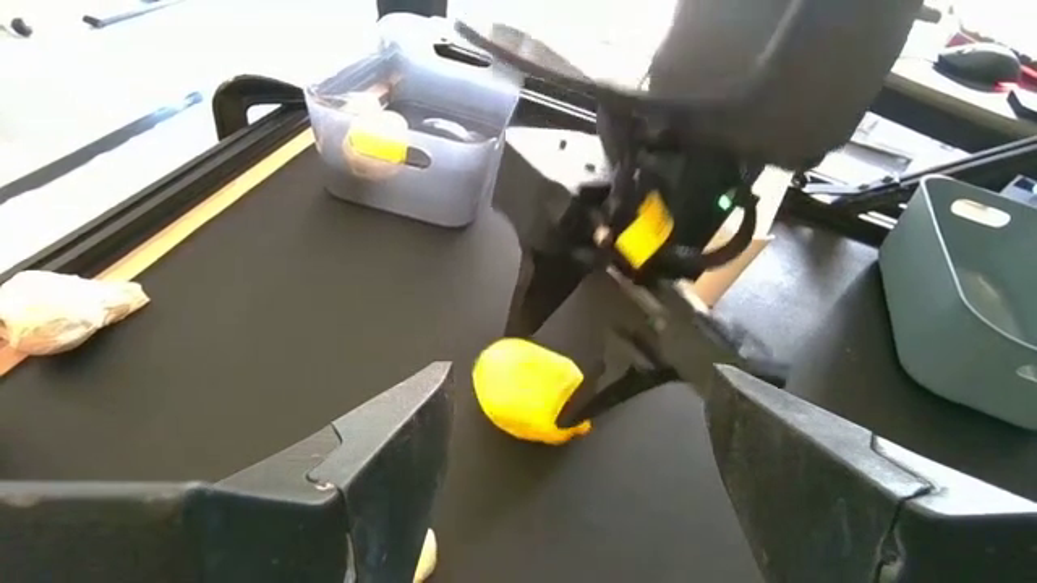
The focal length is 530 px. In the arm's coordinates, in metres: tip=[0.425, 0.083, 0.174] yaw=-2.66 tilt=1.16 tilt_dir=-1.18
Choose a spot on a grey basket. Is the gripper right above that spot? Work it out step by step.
Grey basket: pixel (966, 326)
Going straight down, the gripper lands: below the image
Error right in the image ≈ 0.305 m
Error up in the image ≈ 0.163 m
Image right, in the arm's axes = (cos(yaw), sin(yaw)) = (cos(-2.66), sin(-2.66)) = (-0.886, -0.463)
Image up, in the arm's axes = (-sin(yaw), cos(yaw)) = (0.463, -0.886)
Move = error right · image right + error up · image up = 0.305 · (-0.886, -0.463) + 0.163 · (0.463, -0.886) = (-0.195, -0.286) m
Target = tip + move = (0.425, 0.083) + (-0.195, -0.286) = (0.230, -0.203) m
Length of the move = √((-0.195)² + (-0.286)²) = 0.346 m
Lined up (within 0.02 m)? 0.346 ≥ 0.02, so no
